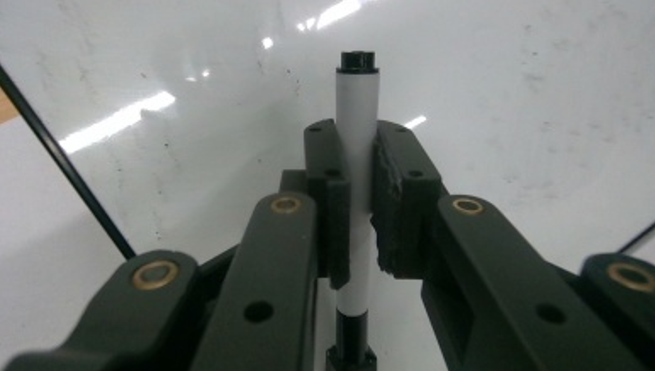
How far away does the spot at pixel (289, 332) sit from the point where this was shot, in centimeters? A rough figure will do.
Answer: 5 centimeters.
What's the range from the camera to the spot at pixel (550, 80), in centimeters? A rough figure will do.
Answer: 15 centimeters.
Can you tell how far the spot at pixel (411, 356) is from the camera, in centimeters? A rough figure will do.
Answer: 14 centimeters.
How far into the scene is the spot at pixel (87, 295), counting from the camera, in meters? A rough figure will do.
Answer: 0.21 meters.
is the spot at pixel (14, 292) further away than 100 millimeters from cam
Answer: Yep.
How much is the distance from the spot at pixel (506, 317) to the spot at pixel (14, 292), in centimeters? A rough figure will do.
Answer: 26 centimeters.
